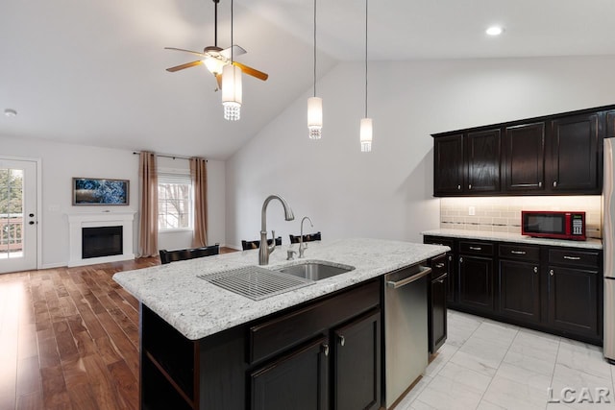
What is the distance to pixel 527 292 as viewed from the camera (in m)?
2.88

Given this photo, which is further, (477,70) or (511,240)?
(477,70)

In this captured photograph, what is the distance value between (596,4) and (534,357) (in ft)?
9.09

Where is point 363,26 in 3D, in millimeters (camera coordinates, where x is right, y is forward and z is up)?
(637, 3299, 2025)

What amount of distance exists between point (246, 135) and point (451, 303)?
5432 millimetres

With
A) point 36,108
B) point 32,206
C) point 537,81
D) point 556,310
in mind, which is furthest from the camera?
point 32,206

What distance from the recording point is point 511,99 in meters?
3.49

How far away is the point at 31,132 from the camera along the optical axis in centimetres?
519

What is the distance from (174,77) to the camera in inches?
178

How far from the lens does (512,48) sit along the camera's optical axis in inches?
125

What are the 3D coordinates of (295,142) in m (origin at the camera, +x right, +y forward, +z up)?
(-0.25, 5.96, 1.28)

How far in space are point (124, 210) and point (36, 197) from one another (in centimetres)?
145

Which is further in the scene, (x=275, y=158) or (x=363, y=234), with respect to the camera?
(x=275, y=158)

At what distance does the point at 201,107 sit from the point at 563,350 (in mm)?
5921

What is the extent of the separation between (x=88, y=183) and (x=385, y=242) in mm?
6183

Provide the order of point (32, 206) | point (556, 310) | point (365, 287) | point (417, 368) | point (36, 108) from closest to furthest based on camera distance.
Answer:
point (365, 287) < point (417, 368) < point (556, 310) < point (36, 108) < point (32, 206)

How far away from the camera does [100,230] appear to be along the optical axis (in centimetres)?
610

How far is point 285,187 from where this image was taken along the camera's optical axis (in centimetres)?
619

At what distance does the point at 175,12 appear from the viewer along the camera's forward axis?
350 centimetres

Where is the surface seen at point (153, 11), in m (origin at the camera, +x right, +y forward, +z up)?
(-1.83, 3.45, 2.30)

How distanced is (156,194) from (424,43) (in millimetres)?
6158

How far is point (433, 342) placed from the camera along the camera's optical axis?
221 centimetres

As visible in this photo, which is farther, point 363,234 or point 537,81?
point 363,234
